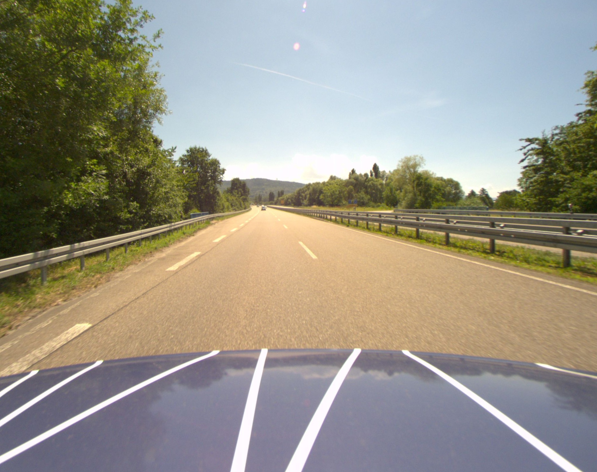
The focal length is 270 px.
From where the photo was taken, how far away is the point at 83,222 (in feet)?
28.5

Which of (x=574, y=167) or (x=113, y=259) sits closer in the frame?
(x=113, y=259)

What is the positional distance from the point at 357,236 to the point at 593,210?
17.7 m

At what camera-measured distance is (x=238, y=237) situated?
1488 cm

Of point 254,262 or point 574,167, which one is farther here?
point 574,167

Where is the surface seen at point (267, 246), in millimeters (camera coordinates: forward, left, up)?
(11943, 1447, -413)

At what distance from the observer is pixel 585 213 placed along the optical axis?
21658mm

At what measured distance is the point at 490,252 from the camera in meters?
9.41

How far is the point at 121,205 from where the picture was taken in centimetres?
1040

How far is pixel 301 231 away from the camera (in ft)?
58.2

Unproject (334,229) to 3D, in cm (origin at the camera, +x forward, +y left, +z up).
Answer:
(1847, -220, 46)

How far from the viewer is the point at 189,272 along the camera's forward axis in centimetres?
711

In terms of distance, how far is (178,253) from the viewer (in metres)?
9.99

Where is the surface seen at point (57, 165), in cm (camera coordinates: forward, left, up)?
(600, 600, 173)

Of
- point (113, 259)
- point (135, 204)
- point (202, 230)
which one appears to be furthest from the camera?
point (202, 230)

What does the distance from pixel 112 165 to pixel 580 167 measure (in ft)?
110

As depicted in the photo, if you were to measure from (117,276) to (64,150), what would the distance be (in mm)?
3596

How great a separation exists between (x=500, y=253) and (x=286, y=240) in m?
7.78

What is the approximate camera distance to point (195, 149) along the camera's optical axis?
4190 centimetres

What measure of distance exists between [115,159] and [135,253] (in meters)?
4.65

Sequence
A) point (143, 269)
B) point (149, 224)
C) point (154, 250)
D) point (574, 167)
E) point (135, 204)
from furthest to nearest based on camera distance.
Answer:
point (574, 167), point (149, 224), point (135, 204), point (154, 250), point (143, 269)

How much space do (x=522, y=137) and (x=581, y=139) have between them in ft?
12.2

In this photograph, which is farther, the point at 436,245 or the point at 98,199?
the point at 436,245
